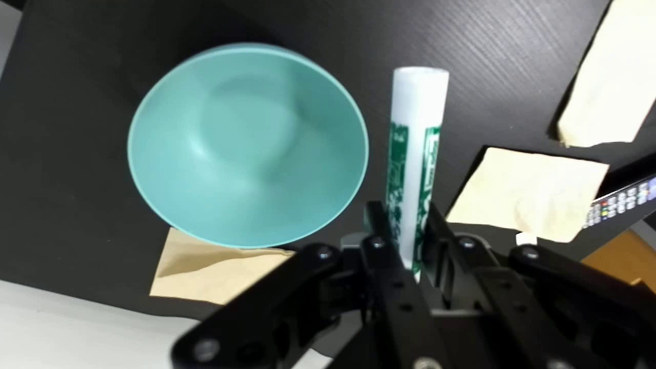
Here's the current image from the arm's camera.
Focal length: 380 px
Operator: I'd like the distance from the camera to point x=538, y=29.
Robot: 32.4 centimetres.
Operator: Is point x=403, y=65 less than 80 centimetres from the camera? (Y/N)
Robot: Y.
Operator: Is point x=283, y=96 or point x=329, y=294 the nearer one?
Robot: Point x=329, y=294.
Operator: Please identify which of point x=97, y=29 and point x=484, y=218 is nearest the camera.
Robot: Point x=97, y=29.
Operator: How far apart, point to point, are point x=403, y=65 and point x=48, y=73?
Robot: 27.2 centimetres.
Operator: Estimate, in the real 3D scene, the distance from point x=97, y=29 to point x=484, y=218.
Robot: 43.3 centimetres.
